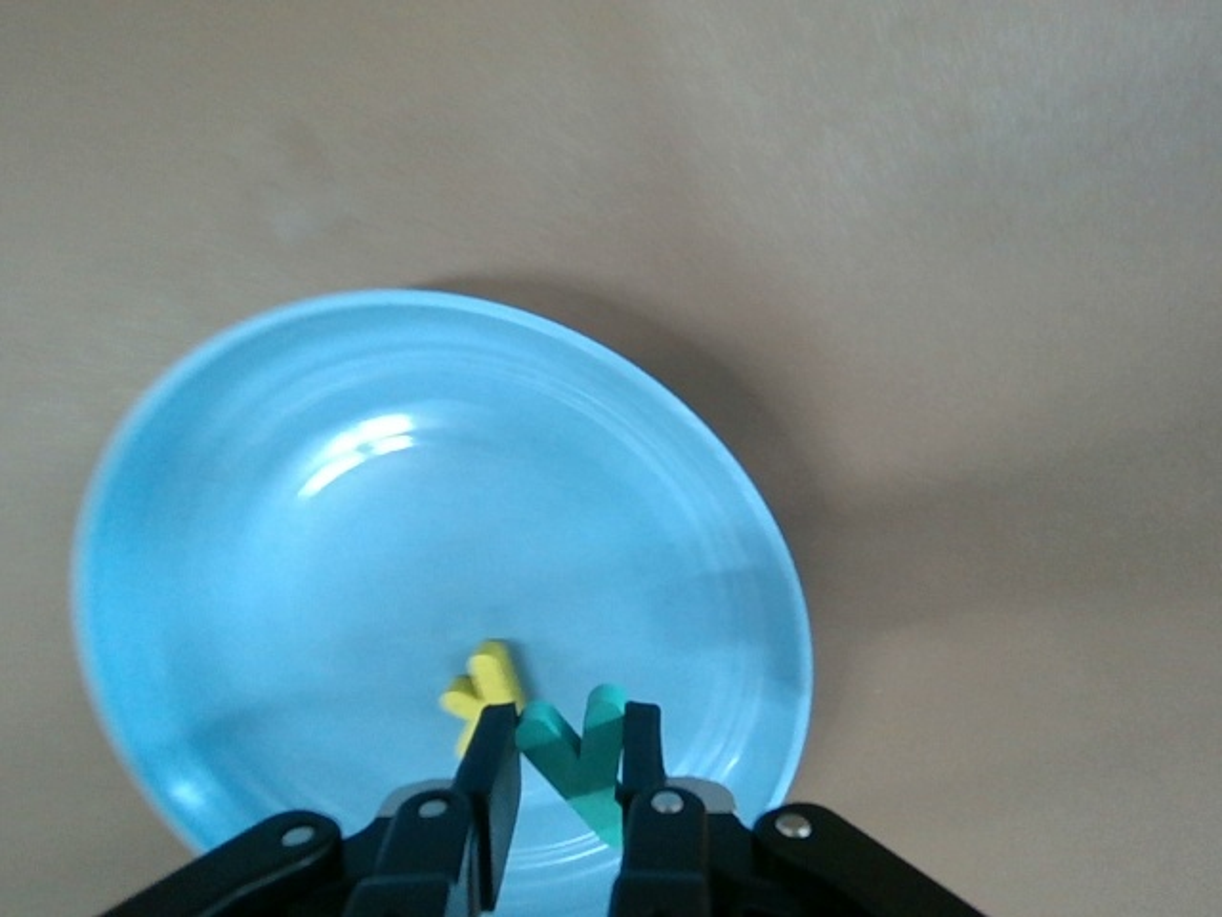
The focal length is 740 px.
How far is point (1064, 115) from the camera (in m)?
0.166
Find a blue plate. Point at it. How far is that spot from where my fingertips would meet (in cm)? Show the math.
Where the fingertips would meet: at (570, 746), depth ≈ 16.4 cm
Blue plate: at (379, 482), depth ≈ 20.1 cm
Forward = object depth - fingertip depth = 20.1 - 16.4 = 3.7 cm
Right of the fingertips ≈ -5.4 cm
Down from the fingertips ≈ -5.8 cm
Total distance = √(forward² + right² + down²) = √(3.7² + (-5.4)² + (-5.8)²) = 8.7 cm
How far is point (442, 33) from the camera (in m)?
0.175
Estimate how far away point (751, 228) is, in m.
0.179
